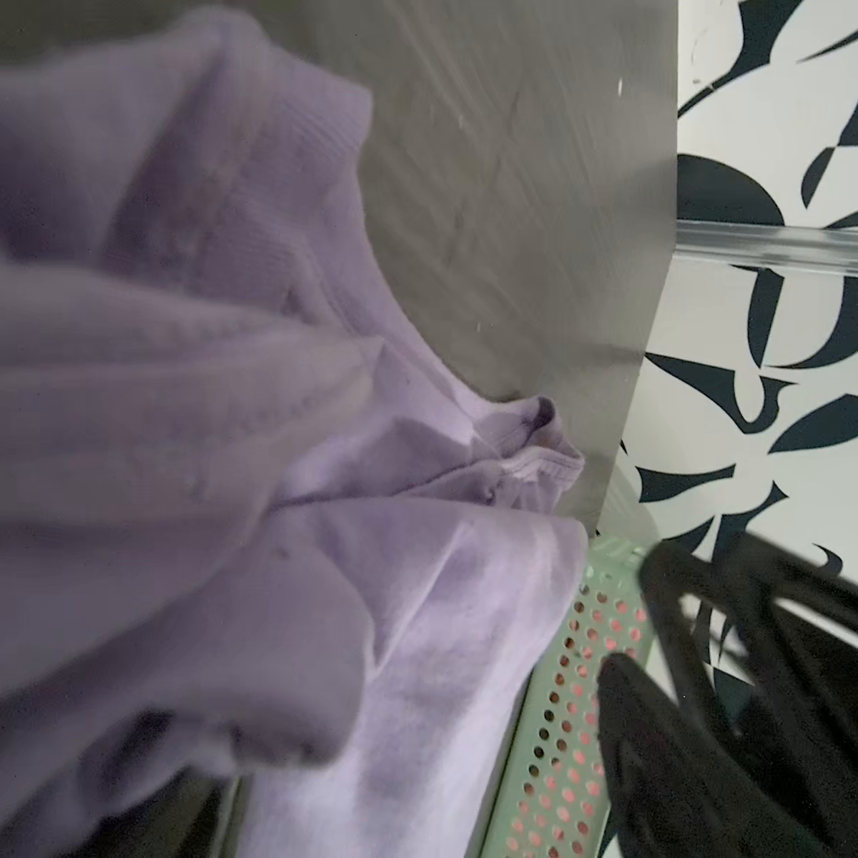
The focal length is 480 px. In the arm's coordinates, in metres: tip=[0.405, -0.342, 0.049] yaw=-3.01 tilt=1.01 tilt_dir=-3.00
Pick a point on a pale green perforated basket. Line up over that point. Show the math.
Pale green perforated basket: at (551, 806)
Going straight down, the gripper lands at: (284, 608)
Gap right in the picture ~ 0.189 m
Gap up in the picture ~ -0.352 m
Picture right, in the arm's axes = (cos(yaw), sin(yaw)) = (cos(-3.01), sin(-3.01)) = (-0.991, -0.131)
Picture up, in the arm's axes = (-sin(yaw), cos(yaw)) = (0.131, -0.991)
Move = gap right * picture right + gap up * picture up = 0.189 * (-0.991, -0.131) + (-0.352) * (0.131, -0.991) = (-0.233, 0.324) m
New position = tip + move = (0.405, -0.342) + (-0.233, 0.324) = (0.172, -0.018) m
Distance to move = sqrt((-0.233)**2 + 0.324**2) = 0.399 m
Lined up already (within 0.02 m)? 0.399 >= 0.02, so no
